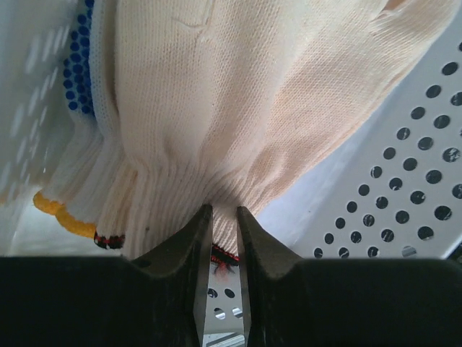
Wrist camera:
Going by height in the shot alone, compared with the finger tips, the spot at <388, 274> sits lower.
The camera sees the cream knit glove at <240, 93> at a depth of 11.7 centimetres.
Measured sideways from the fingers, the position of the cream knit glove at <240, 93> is 0.7 centimetres to the right.
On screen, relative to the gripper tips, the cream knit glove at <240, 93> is higher.
